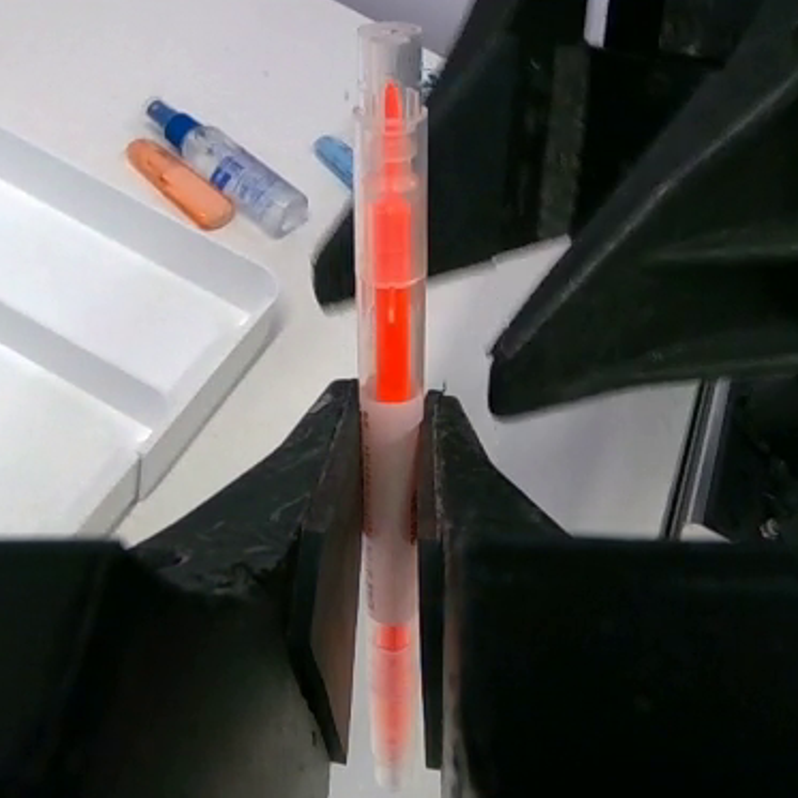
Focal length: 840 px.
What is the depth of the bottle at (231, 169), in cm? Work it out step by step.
Actual size ≈ 13.2 cm
Opposite edges: (150, 103), (299, 225)
Apparent size = √((299 − 150)² + (225 − 103)²) = 193 px
Depth = focal length × actual size ÷ apparent size = 840 × 13.2 ÷ 193 = 57.5 cm
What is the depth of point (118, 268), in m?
0.481
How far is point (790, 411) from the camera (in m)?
0.513
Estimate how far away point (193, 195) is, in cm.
52.7
